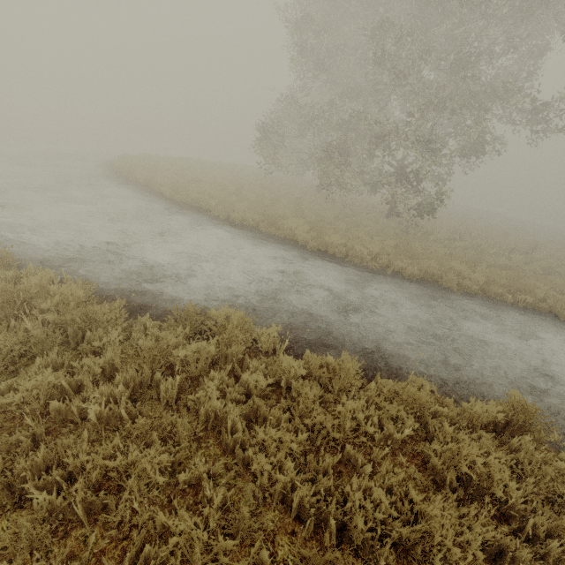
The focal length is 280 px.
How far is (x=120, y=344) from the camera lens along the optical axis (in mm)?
4242

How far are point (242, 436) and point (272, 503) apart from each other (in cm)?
73

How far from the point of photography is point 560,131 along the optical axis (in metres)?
12.5

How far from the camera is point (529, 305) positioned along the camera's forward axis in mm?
10070

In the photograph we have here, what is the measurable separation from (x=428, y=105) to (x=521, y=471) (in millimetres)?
12930

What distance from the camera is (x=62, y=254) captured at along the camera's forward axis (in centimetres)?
712

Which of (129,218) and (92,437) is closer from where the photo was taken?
(92,437)

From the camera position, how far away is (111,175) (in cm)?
1662

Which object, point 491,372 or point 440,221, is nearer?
point 491,372

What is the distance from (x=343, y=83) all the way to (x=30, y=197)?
17822mm

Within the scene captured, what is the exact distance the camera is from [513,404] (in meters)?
4.54

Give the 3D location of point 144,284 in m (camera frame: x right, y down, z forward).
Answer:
(-3.21, 0.05, 6.57)

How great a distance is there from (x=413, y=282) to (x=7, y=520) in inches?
419

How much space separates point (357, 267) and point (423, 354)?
4776 mm

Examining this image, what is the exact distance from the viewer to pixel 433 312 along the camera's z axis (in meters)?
8.34

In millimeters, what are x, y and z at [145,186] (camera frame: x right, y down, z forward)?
(-7540, -5261, 15516)

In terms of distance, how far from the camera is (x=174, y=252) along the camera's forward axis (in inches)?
341

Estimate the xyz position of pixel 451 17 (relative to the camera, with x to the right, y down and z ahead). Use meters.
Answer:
(7.13, -11.20, 11.92)

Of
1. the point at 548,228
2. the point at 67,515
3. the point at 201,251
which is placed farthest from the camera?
the point at 548,228

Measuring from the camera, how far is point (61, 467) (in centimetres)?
285

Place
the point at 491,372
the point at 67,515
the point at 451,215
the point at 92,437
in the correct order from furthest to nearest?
the point at 451,215 > the point at 491,372 > the point at 92,437 > the point at 67,515

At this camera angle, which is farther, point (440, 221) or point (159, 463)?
point (440, 221)

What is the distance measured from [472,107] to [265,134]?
1168 centimetres
